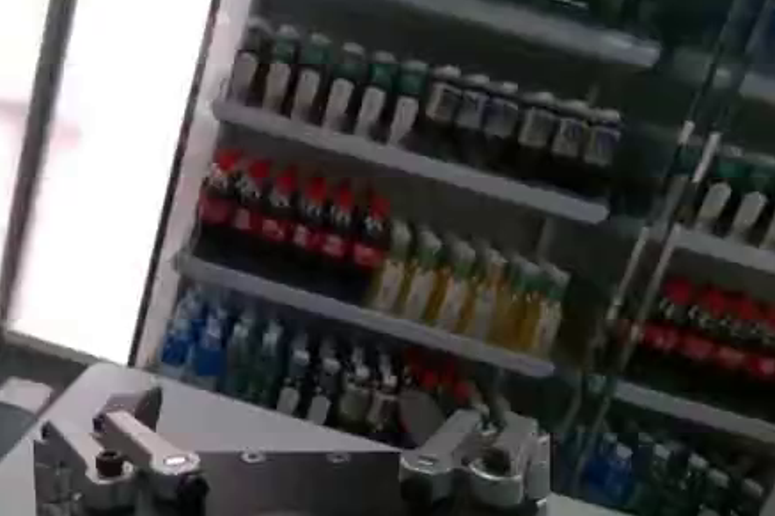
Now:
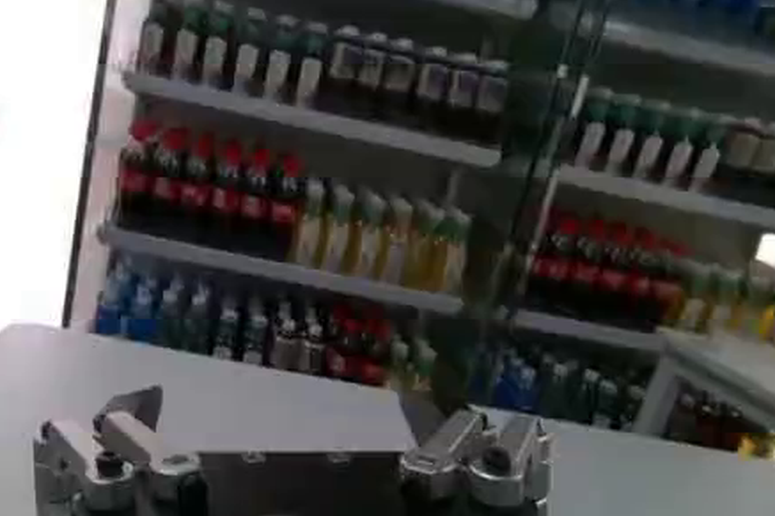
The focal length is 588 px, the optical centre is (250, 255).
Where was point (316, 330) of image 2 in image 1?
[390, 381]
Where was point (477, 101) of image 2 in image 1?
[585, 153]
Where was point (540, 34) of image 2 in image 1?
[661, 85]
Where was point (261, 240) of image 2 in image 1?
[337, 280]
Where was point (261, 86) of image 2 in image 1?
[353, 122]
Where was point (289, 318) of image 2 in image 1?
[362, 365]
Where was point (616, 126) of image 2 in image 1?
[745, 189]
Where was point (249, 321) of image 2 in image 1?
[319, 364]
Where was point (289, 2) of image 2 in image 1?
[387, 38]
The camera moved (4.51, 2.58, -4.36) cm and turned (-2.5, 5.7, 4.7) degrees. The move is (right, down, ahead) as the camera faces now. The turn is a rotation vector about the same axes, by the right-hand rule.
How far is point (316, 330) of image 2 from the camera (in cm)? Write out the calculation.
Same point in image 1: (390, 381)
Lens distortion: small
Without the rotation = (390, 381) rotated by (2.5, -5.7, -4.7) degrees = (337, 343)
Disparity in x = 337 - 316 = 21 px
Pixels from centre = 337 - 250 = 87 px
Depth = (focal length * move right - pixels from centre * move ahead) / disparity = (588 * 4.51 - 87 * (-4.36)) / 21 = (2651.88 - (-379.32)) / 21 = 3031.2 / 21 = 144.3 cm
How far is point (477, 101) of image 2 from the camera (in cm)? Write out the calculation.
Same point in image 1: (585, 153)
Lens distortion: small
Without the rotation = (585, 153) rotated by (2.5, -5.7, -4.7) degrees = (504, 108)
Disparity in x = 504 - 477 = 27 px
Pixels from centre = 504 - 250 = 254 px
Depth = (focal length * move right - pixels from centre * move ahead) / disparity = (588 * 4.51 - 254 * (-4.36)) / 27 = (2651.88 - (-1107.44)) / 27 = 3759.32 / 27 = 139.2 cm
